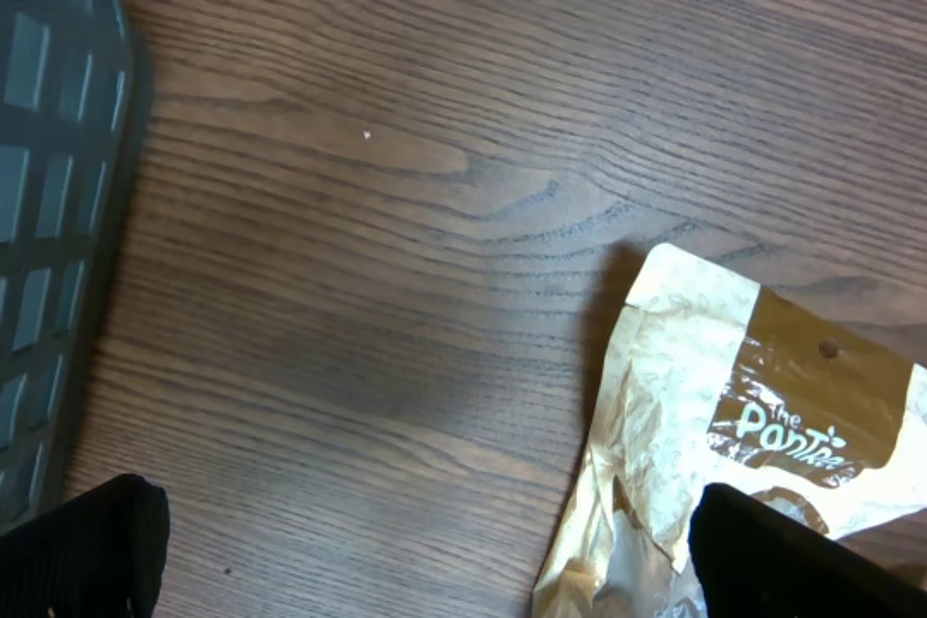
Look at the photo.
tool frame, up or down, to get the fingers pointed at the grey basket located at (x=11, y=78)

Up.

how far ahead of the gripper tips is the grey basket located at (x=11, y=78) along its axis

7.8 cm.

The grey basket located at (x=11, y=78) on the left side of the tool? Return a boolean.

True

